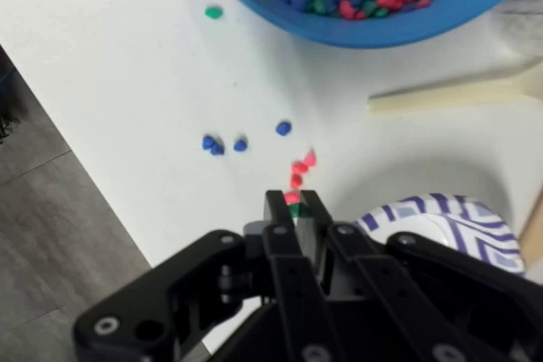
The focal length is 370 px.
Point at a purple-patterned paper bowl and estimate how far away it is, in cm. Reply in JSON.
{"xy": [477, 231], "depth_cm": 23.1}
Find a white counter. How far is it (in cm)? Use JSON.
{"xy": [141, 110], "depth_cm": 21.7}
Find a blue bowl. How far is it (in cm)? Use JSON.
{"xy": [366, 38], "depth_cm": 15.1}
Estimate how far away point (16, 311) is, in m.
1.337
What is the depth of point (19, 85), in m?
1.032
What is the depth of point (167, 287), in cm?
9.9
